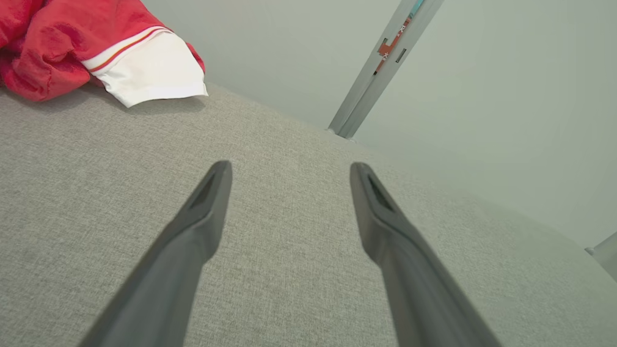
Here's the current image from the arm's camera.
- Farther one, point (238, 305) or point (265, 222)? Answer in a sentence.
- Of point (238, 305) and point (265, 222), the camera is farther from point (265, 222).
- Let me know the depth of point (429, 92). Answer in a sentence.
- In this image, the depth of point (429, 92) is roughly 75.3 cm.
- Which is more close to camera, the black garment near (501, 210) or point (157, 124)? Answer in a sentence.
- This photo doesn't show any black garment.
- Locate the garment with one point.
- (49, 30)
